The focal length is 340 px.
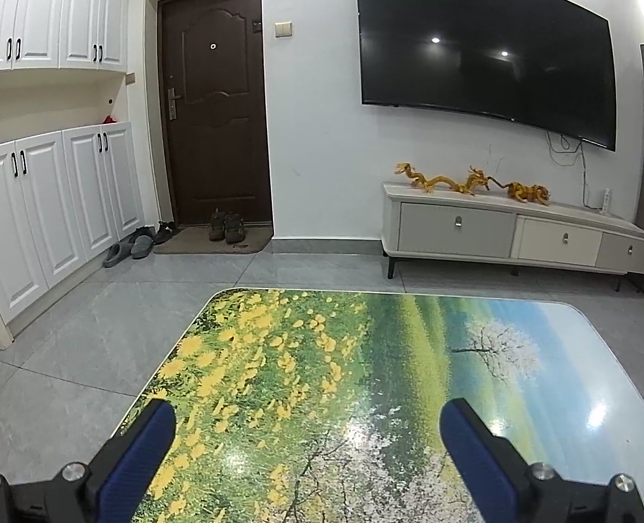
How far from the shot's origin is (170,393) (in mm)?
298

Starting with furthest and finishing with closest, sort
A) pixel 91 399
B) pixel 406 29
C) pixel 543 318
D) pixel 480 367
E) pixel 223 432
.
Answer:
1. pixel 406 29
2. pixel 91 399
3. pixel 543 318
4. pixel 480 367
5. pixel 223 432

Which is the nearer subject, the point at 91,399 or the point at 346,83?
the point at 91,399

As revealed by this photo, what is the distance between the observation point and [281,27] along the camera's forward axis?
1436mm

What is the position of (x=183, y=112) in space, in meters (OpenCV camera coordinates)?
(-1.017, -1.155, 2.199)

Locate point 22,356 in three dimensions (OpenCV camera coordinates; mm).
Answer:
(-1330, 367, 997)

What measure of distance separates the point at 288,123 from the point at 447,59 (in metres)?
0.885

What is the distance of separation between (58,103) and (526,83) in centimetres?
268.9

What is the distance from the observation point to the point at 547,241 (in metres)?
1.431

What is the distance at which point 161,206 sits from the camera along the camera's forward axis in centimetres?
233.4

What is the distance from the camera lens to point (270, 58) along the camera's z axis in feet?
4.958

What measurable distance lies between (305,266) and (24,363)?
4.799 ft

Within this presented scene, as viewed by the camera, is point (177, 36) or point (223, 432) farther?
point (177, 36)

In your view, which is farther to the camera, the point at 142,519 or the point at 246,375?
the point at 246,375

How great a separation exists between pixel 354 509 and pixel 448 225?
143.0 centimetres

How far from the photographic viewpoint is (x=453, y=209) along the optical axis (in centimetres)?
142.7

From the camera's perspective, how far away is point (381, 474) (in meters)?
0.217

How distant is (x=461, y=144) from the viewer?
1581mm

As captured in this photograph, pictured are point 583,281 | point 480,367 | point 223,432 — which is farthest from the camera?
point 583,281

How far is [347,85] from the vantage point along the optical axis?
1534mm

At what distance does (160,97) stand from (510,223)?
246.3cm

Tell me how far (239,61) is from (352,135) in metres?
1.134

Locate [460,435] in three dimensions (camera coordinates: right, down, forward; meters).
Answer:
(0.041, 0.049, 0.082)
